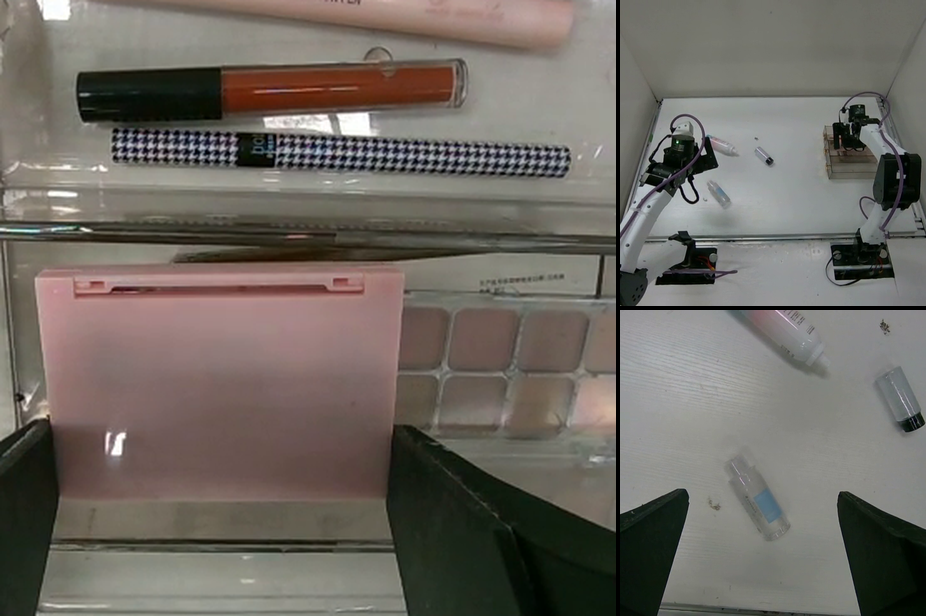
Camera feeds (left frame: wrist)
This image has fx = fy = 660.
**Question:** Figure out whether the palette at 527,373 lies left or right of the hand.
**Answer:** right

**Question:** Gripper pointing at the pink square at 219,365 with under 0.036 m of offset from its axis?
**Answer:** yes

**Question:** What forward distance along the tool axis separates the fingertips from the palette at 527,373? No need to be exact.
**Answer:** about 0.04 m

